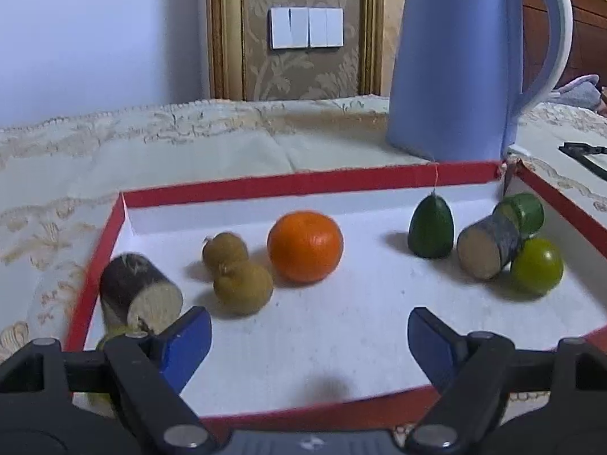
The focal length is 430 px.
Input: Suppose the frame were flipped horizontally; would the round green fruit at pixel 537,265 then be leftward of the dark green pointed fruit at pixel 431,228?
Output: yes
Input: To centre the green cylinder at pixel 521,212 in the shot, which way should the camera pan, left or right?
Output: right
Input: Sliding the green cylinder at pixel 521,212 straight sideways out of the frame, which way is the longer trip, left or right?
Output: left
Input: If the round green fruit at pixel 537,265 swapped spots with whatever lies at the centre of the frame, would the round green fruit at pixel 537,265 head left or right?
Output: left
